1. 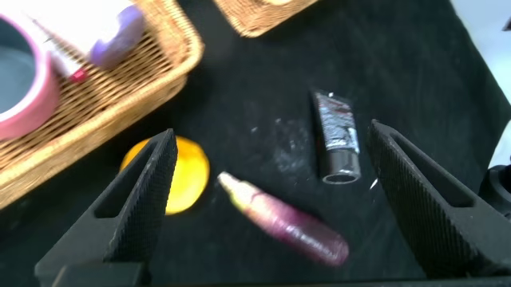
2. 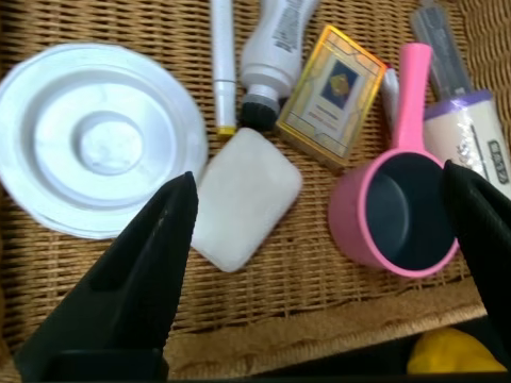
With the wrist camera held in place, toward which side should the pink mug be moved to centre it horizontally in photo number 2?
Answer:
left
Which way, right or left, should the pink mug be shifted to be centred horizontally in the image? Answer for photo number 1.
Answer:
right
